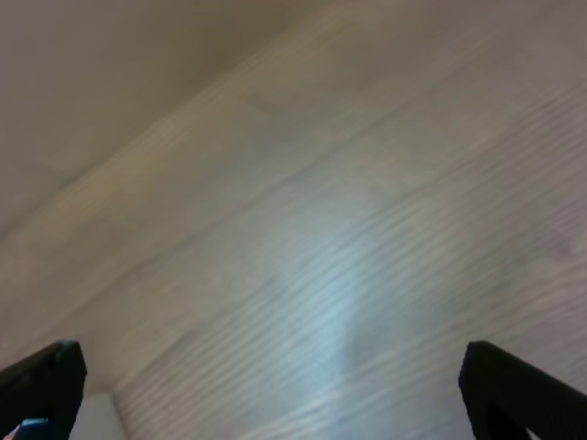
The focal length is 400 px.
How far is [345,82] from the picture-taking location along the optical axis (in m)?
0.445

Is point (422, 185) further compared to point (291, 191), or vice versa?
point (291, 191)

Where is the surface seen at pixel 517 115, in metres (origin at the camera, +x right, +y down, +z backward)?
(0.217, -0.102, -0.398)

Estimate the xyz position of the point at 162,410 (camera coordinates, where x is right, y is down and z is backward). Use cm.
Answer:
(-14.0, 20.2, -41.2)

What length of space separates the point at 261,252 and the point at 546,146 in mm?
294

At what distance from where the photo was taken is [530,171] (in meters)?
0.385

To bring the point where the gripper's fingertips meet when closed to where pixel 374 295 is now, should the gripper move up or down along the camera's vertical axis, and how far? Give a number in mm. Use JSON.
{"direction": "down", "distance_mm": 38}

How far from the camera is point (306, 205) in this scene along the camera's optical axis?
0.425 m

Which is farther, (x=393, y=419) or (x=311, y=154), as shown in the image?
(x=311, y=154)

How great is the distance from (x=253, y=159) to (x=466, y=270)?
0.809ft

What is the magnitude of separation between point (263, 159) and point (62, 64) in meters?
0.221

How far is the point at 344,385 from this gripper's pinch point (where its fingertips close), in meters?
0.315

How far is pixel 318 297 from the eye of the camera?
1.319 feet

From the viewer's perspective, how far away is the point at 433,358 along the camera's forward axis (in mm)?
369

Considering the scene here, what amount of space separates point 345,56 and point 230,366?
360 mm

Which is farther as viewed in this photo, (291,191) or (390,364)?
(291,191)

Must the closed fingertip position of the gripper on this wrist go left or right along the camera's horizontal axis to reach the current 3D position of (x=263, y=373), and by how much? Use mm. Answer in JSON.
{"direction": "left", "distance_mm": 24}

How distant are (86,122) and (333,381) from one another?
39.1 cm

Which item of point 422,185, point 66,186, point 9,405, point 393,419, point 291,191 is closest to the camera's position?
point 9,405

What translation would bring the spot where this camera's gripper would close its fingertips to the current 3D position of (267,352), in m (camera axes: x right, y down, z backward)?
(-0.020, 0.100, -0.307)

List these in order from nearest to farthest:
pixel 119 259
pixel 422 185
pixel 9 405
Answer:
pixel 9 405, pixel 422 185, pixel 119 259

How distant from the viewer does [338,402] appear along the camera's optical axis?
37.8cm

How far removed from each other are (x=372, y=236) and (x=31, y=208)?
441mm

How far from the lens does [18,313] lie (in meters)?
0.476

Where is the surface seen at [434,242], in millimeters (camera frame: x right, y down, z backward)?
(134, 22, -390)

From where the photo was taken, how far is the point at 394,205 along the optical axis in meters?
0.405

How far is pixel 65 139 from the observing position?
0.446m
